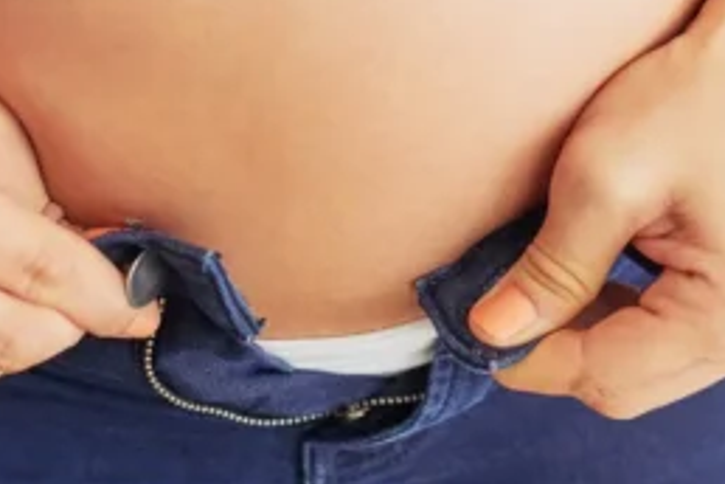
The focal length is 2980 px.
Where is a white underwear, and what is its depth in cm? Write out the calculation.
Location: (361, 350)
Edge pixels: (259, 347), (436, 347)
Size in pixels = 436 - 259 = 177 px
Physical size ≈ 5.5 cm
Distance = focal length * physical size / size in pixels = 2980 * 5.5 / 177 = 92.6 cm
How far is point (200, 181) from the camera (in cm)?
89.8
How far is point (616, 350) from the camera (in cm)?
87.4
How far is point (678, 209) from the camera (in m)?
0.85
